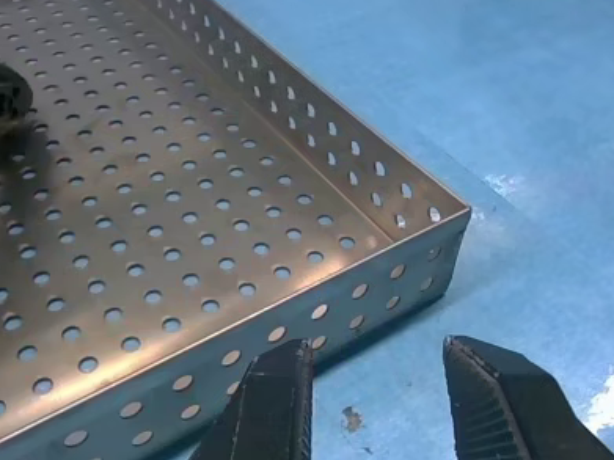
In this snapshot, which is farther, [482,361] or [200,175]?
[200,175]

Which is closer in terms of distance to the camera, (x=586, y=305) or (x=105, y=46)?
(x=586, y=305)

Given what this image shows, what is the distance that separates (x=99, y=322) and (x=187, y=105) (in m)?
0.130

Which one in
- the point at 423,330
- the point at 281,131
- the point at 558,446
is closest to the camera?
the point at 558,446

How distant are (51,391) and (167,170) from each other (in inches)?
4.52

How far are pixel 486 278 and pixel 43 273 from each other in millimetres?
181

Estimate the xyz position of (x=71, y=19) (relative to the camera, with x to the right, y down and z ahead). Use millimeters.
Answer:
(-135, -120, 363)

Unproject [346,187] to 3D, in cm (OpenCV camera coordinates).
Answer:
(1.7, -1.8, 27.4)

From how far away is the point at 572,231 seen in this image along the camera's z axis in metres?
0.283

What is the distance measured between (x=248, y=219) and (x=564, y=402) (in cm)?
20.3

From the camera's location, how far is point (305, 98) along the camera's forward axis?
27.1 cm

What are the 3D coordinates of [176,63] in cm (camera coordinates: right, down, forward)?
(-7.0, -8.8, 33.9)

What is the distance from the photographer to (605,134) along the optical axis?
0.334 meters

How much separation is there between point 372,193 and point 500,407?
0.190m

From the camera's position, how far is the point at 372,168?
0.831ft

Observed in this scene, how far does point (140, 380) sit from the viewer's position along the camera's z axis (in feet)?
0.556

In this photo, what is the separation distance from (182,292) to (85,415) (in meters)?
0.082

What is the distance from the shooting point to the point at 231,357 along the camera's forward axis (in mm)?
191

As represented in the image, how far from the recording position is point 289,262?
0.254 m

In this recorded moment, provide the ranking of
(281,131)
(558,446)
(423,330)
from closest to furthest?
(558,446) < (423,330) < (281,131)

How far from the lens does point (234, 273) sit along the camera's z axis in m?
0.250

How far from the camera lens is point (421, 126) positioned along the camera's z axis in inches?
13.03

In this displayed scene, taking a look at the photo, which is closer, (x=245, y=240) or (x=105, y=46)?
(x=245, y=240)
